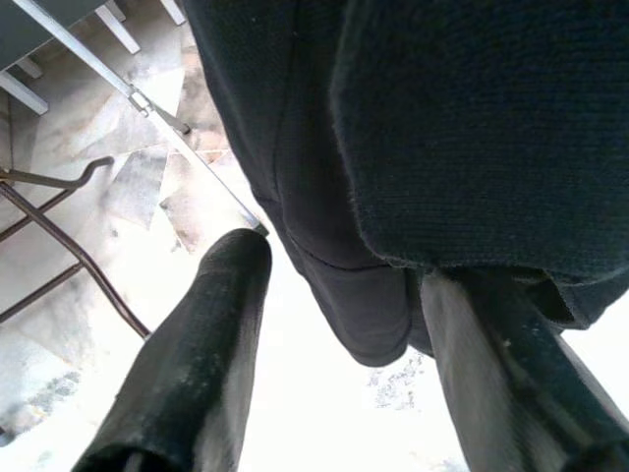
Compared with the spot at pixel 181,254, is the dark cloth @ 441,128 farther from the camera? No
